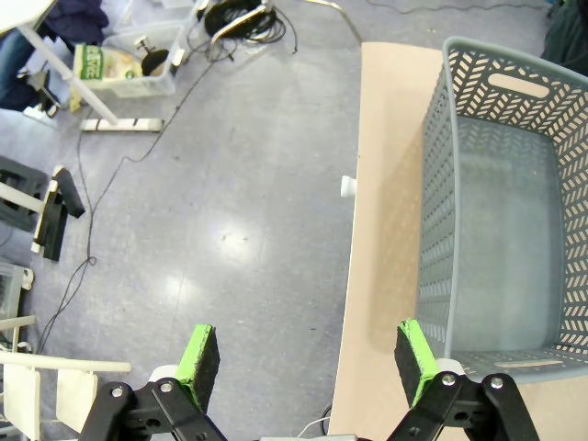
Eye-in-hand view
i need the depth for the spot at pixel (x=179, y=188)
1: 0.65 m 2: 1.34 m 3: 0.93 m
2
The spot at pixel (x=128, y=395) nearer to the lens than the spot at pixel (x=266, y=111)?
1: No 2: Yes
2
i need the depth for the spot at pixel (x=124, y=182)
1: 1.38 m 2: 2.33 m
1
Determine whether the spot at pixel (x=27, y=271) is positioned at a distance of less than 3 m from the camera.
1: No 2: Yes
2
